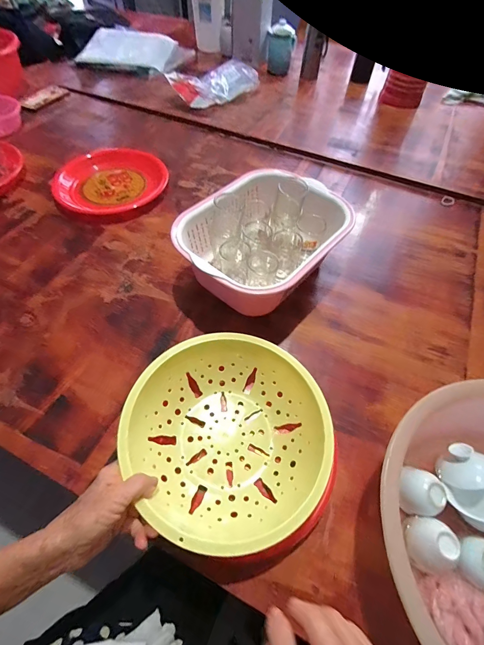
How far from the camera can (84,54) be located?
3.777 ft

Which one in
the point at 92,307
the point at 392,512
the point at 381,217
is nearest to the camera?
the point at 392,512

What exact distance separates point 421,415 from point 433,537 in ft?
0.420

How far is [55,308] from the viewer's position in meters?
0.563

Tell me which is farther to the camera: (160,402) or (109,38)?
(109,38)

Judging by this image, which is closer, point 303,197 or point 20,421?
point 20,421

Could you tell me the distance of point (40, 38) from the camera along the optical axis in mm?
1150

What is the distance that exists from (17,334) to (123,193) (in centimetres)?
41.2

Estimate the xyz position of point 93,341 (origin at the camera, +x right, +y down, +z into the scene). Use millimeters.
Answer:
(-249, 32, 524)

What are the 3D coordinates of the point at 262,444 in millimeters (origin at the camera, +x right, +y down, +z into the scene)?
(29, 169, 433)

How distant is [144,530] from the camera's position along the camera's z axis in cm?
33.0

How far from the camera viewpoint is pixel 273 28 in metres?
1.100

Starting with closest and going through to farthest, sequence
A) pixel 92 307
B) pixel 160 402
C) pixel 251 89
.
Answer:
pixel 160 402
pixel 92 307
pixel 251 89

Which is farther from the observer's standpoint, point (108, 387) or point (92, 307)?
point (92, 307)

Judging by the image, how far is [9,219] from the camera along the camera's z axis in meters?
0.698

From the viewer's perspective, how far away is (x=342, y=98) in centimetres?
119.1

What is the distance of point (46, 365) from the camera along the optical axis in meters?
0.499

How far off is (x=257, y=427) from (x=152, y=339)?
9.02 inches

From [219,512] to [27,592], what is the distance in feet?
0.619

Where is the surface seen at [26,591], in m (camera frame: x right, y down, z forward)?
(-0.189, 0.236, 0.274)

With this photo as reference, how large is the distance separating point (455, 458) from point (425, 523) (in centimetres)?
9.5

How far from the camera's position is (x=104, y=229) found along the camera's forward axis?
27.04 inches

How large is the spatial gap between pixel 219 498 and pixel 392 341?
1.230ft
